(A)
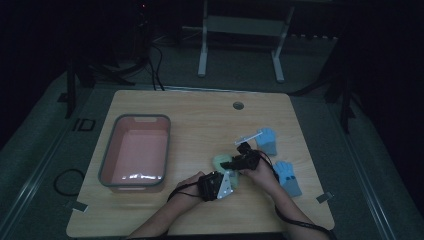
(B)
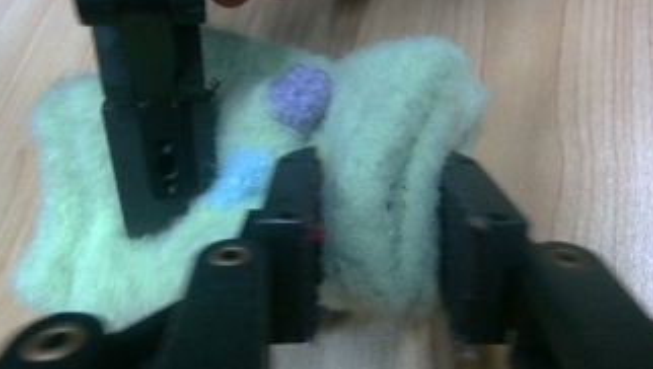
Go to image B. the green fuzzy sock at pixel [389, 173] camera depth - 3.4 in.
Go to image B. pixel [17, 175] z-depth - 8.3 in.
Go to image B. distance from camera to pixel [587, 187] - 4.0 in.
